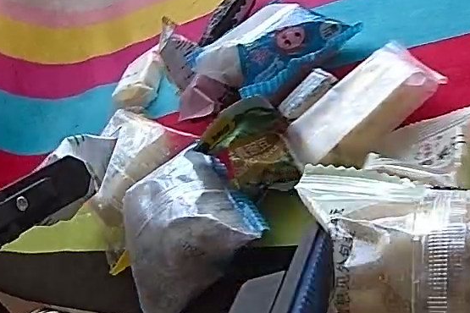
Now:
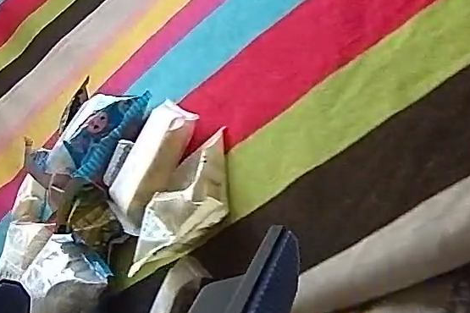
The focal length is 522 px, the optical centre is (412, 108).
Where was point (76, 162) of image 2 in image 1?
[247, 75]
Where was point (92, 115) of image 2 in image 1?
[286, 28]
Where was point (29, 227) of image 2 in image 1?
[143, 125]
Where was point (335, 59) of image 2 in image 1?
out of view
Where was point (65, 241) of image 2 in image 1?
[201, 163]
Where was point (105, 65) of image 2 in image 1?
out of view
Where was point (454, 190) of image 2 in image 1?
out of view
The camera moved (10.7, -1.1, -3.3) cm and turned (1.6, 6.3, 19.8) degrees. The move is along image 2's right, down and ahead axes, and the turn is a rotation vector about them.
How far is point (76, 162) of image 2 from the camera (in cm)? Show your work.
Same point in image 1: (247, 75)
Lens distortion: too large to triangulate
Depth ≈ 29.5 cm
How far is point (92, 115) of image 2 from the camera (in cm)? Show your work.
Same point in image 1: (286, 28)
Lens distortion: too large to triangulate
Depth ≈ 30.6 cm
